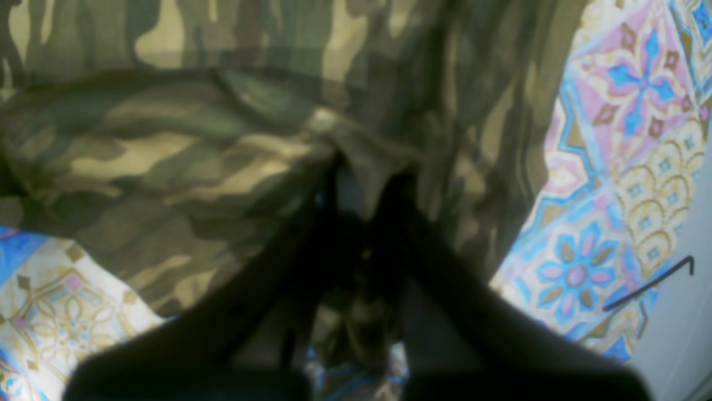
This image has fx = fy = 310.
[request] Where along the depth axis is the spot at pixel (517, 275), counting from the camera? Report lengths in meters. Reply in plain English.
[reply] Close to 0.202 m.
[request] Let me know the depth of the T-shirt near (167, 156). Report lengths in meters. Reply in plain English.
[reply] The T-shirt near (167, 156) sits about 0.120 m away.
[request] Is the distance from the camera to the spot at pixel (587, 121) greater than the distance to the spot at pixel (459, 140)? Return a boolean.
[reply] True
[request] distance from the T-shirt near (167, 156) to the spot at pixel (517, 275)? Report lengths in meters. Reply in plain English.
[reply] It comes to 0.210 m.
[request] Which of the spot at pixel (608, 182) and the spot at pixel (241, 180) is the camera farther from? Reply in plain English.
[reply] Farther: the spot at pixel (608, 182)
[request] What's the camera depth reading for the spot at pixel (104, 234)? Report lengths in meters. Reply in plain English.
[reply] Around 0.125 m.
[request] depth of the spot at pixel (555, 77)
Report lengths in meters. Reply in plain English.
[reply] The spot at pixel (555, 77) sits about 0.160 m away.
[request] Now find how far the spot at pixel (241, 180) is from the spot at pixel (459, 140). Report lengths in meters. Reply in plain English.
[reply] roughly 0.105 m
